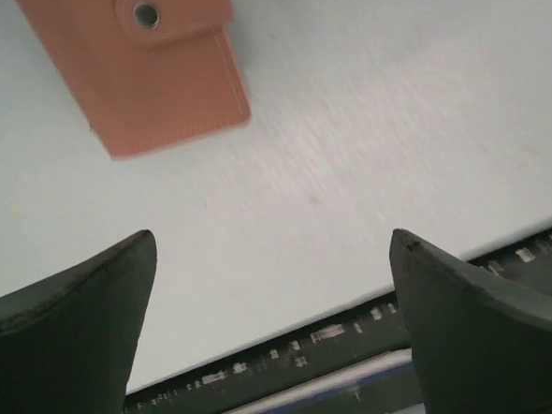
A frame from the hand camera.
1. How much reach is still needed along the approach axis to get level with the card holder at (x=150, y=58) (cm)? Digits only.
6.1
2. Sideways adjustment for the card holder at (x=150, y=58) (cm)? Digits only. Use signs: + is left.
4.8
